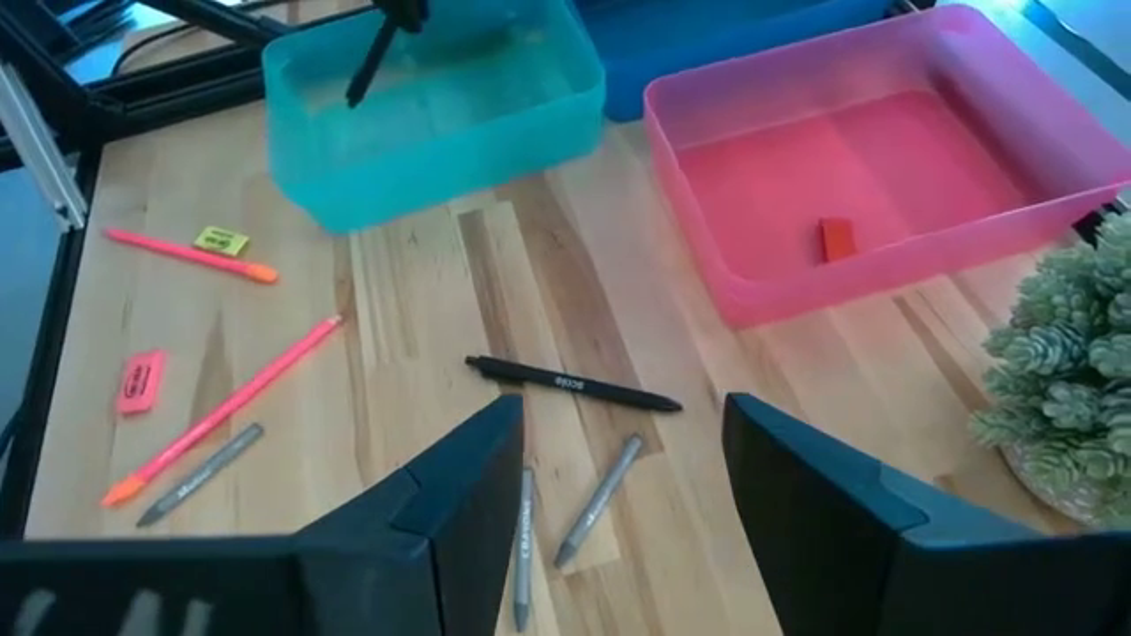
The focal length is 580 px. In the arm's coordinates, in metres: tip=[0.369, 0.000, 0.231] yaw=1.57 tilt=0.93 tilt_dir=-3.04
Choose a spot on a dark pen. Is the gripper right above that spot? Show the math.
Dark pen: at (497, 370)
Where the gripper would land: (654, 587)
Offset right in the image ≈ -0.094 m
Offset up in the image ≈ 0.131 m
Image right, in the arm's axes = (cos(yaw), sin(yaw)) = (cos(1.57), sin(1.57)) = (0.001, 1.000)
Image up, in the arm's axes = (-sin(yaw), cos(yaw)) = (-1.000, 0.001)
Move = offset right * image right + offset up * image up = -0.094 * (0.001, 1.000) + 0.131 * (-1.000, 0.001) = (-0.131, -0.094) m
Target = tip + move = (0.369, 0.000) + (-0.131, -0.094) = (0.238, -0.094) m
Distance to move = sqrt((-0.131)^2 + (-0.094)^2) = 0.161 m
Lined up (within 0.02 m)? 0.161 >= 0.02, so no
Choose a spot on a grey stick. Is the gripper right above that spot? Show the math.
Grey stick: at (237, 444)
Where the gripper would land: (654, 587)
Offset right in the image ≈ -0.267 m
Offset up in the image ≈ 0.087 m
Image right, in the arm's axes = (cos(yaw), sin(yaw)) = (cos(1.57), sin(1.57)) = (0.001, 1.000)
Image up, in the arm's axes = (-sin(yaw), cos(yaw)) = (-1.000, 0.001)
Move = offset right * image right + offset up * image up = -0.267 * (0.001, 1.000) + 0.087 * (-1.000, 0.001) = (-0.087, -0.267) m
Target = tip + move = (0.369, 0.000) + (-0.087, -0.267) = (0.282, -0.267) m
Distance to move = sqrt((-0.087)^2 + (-0.267)^2) = 0.281 m
Lined up (within 0.02 m)? 0.281 >= 0.02, so no
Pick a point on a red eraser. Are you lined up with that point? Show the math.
Red eraser: at (147, 363)
Where the gripper would land: (654, 587)
Offset right in the image ≈ -0.358 m
Offset up in the image ≈ 0.150 m
Image right, in the arm's axes = (cos(yaw), sin(yaw)) = (cos(1.57), sin(1.57)) = (0.001, 1.000)
Image up, in the arm's axes = (-sin(yaw), cos(yaw)) = (-1.000, 0.001)
Move = offset right * image right + offset up * image up = -0.358 * (0.001, 1.000) + 0.150 * (-1.000, 0.001) = (-0.150, -0.358) m
Target = tip + move = (0.369, 0.000) + (-0.150, -0.358) = (0.219, -0.358) m
Distance to move = sqrt((-0.150)^2 + (-0.358)^2) = 0.388 m
Lined up (within 0.02 m)? 0.388 >= 0.02, so no
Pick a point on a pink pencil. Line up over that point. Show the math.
Pink pencil: at (131, 484)
Where the gripper would land: (654, 587)
Offset right in the image ≈ -0.330 m
Offset up in the image ≈ 0.060 m
Image right, in the arm's axes = (cos(yaw), sin(yaw)) = (cos(1.57), sin(1.57)) = (0.001, 1.000)
Image up, in the arm's axes = (-sin(yaw), cos(yaw)) = (-1.000, 0.001)
Move = offset right * image right + offset up * image up = -0.330 * (0.001, 1.000) + 0.060 * (-1.000, 0.001) = (-0.060, -0.330) m
Target = tip + move = (0.369, 0.000) + (-0.060, -0.330) = (0.309, -0.330) m
Distance to move = sqrt((-0.060)^2 + (-0.330)^2) = 0.335 m
Lined up before moving (within 0.02 m)? 0.335 >= 0.02, so no
